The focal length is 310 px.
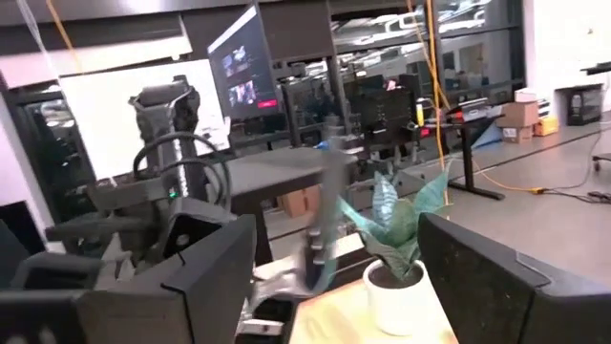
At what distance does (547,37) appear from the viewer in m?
3.905

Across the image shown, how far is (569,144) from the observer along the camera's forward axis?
377.3cm

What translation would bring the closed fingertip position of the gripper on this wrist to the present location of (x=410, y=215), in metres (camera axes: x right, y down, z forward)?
(0.115, 0.037, 0.286)

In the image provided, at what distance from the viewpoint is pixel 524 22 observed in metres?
4.031

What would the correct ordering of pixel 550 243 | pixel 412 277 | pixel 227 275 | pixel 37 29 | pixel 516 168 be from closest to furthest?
pixel 227 275 < pixel 412 277 < pixel 550 243 < pixel 37 29 < pixel 516 168

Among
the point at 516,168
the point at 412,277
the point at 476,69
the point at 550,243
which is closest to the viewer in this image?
the point at 412,277

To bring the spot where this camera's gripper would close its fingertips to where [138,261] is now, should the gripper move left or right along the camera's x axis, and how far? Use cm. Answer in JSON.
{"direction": "left", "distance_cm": 13.1}

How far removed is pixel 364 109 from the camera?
2.191 m

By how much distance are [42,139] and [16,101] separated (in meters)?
0.354

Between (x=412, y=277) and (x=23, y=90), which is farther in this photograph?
(x=23, y=90)

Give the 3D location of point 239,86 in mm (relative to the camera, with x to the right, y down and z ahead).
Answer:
(-253, -293, 1063)

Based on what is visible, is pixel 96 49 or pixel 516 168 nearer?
pixel 96 49

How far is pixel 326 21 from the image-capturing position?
3.294m

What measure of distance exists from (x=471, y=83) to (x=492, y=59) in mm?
471

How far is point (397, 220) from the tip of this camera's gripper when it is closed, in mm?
310

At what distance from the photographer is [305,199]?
3073mm

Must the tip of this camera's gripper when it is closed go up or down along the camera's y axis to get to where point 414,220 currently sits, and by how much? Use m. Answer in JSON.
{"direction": "down", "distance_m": 0.044}

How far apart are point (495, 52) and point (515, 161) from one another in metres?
1.563

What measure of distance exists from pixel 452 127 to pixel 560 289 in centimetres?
272.2

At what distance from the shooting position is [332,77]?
3.431 m

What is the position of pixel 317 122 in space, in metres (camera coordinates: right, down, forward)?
(0.051, -0.545, 3.464)

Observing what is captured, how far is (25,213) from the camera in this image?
8.827 feet

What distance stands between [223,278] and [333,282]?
0.542m

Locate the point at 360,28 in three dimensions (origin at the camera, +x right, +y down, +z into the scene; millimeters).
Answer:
(541, -1634, 3518)

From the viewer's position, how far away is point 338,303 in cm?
53.2

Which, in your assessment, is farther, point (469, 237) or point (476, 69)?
point (476, 69)

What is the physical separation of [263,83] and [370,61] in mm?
2948
